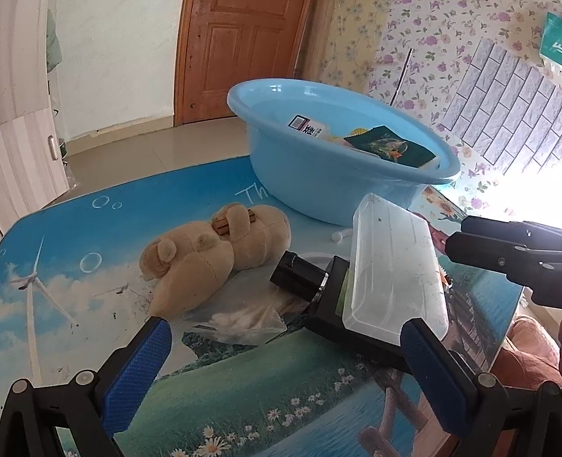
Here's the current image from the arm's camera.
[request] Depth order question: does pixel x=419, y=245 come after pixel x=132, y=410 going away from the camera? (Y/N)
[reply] Y
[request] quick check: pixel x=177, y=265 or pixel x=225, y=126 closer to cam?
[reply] Comparing pixel x=177, y=265 with pixel x=225, y=126, the nearer to the camera is pixel x=177, y=265.
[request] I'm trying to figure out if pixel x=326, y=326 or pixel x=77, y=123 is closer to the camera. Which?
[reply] Of the two, pixel x=326, y=326 and pixel x=77, y=123, the one nearest the camera is pixel x=326, y=326.
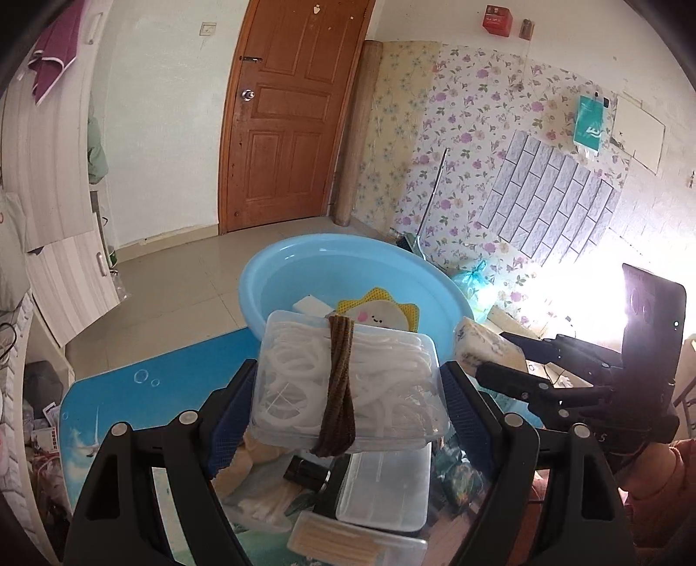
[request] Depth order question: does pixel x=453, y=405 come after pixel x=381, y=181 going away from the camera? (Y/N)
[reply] N
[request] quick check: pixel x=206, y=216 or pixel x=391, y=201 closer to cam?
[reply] Comparing pixel x=206, y=216 with pixel x=391, y=201, the nearer to the camera is pixel x=206, y=216.
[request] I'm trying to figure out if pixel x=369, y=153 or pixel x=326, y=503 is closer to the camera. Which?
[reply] Of the two, pixel x=369, y=153 and pixel x=326, y=503, the one nearest the camera is pixel x=326, y=503.
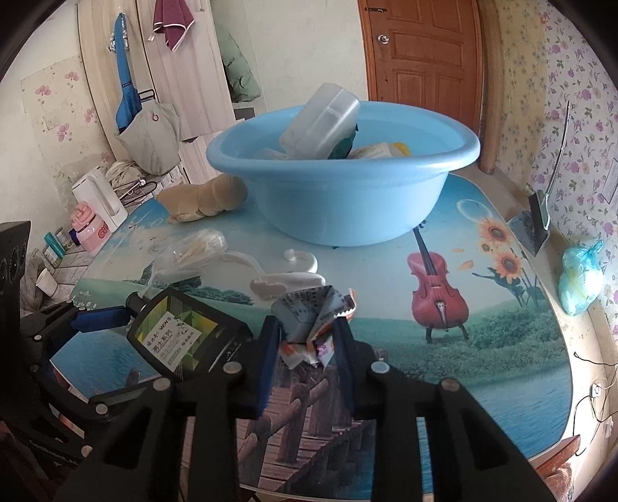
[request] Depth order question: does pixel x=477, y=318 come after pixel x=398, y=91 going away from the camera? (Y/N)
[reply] N
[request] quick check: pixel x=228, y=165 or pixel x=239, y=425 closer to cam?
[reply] Comparing pixel x=228, y=165 with pixel x=239, y=425, the nearer to the camera is pixel x=239, y=425.
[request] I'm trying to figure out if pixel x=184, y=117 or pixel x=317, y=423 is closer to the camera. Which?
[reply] Of the two, pixel x=184, y=117 and pixel x=317, y=423, the one nearest the camera is pixel x=317, y=423.
